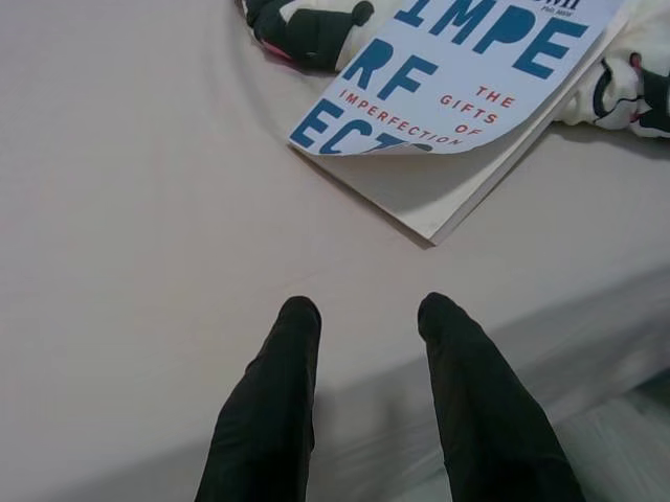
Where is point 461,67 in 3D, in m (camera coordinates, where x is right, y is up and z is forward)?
(0.080, 0.121, 0.279)

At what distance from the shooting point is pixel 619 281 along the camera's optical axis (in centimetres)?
24.9

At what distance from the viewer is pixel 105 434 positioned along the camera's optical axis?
209mm

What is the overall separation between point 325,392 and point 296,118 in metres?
0.214

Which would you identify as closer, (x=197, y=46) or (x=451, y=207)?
(x=451, y=207)

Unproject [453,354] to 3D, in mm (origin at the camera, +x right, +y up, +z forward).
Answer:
(21, -19, 79)

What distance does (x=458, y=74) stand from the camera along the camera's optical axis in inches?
10.95

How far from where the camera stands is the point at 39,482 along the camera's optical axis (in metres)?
0.202

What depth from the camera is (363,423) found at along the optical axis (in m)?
0.232

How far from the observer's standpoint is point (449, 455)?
0.073 m

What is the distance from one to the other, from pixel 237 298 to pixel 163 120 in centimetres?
19.0

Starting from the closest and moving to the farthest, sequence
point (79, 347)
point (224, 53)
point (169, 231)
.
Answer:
point (79, 347), point (169, 231), point (224, 53)

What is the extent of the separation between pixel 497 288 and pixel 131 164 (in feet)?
0.892

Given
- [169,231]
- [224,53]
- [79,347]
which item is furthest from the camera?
[224,53]

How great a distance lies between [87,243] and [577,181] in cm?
32.3

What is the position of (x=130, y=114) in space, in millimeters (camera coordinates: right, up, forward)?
(-176, 115, 358)

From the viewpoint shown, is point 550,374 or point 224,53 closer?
point 550,374

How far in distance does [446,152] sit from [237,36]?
294mm

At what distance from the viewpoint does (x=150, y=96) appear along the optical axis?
37.1 cm

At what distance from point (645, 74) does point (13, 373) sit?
0.403m

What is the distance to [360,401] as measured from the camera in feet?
0.747

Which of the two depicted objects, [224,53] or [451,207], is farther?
[224,53]

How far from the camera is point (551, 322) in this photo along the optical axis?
0.243 meters
